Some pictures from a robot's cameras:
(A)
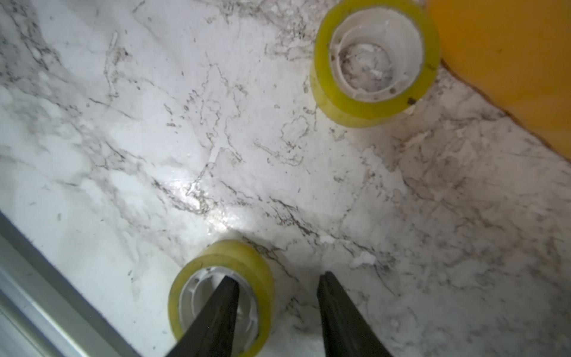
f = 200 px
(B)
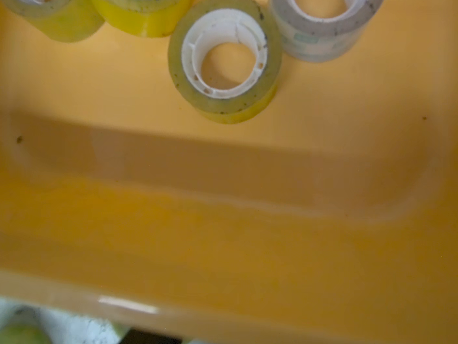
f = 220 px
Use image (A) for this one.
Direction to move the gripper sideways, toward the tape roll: right.
